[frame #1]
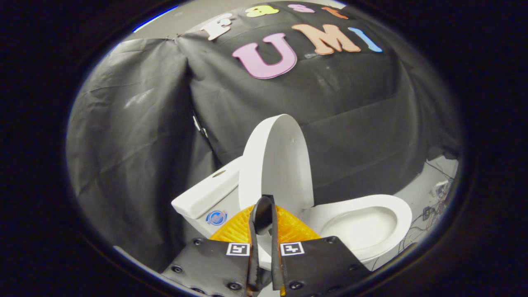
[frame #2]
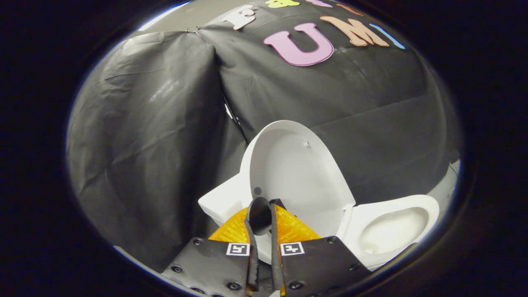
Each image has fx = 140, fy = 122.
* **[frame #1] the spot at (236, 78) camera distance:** 608 millimeters
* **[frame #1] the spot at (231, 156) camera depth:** 724 millimeters
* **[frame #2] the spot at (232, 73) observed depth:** 606 millimeters
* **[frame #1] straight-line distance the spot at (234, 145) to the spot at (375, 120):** 792 millimeters
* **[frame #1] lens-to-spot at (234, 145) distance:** 704 millimeters
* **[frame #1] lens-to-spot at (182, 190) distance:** 481 millimeters
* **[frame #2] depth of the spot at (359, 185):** 577 millimeters
